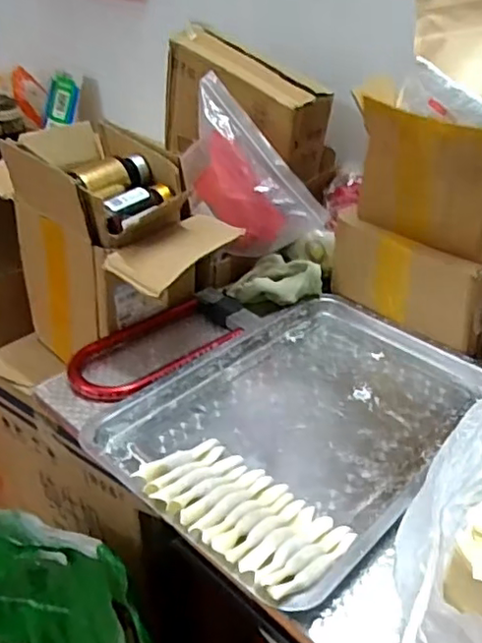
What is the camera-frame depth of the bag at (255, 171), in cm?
79.1
